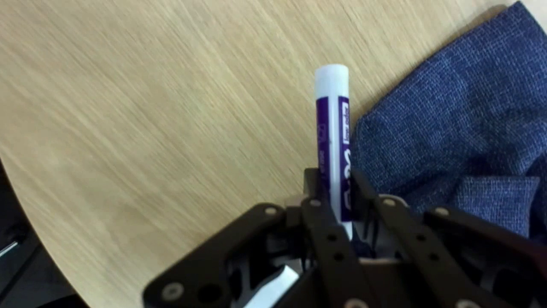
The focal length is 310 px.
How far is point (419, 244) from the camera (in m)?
0.094
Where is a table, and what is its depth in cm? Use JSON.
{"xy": [149, 107], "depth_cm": 26.8}
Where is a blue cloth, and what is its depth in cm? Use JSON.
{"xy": [448, 107], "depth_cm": 27.7}
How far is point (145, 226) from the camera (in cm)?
30.2
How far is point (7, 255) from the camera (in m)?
1.090
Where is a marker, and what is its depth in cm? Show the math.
Position in the image: (334, 128)
Endpoints: (318, 152), (350, 152)
Span in pixels = 350 - 318 = 32 px
Physical span: about 1.6 cm
Depth = focal length * physical span / span in pixels = 310 * 1.6 / 32 = 15.5 cm
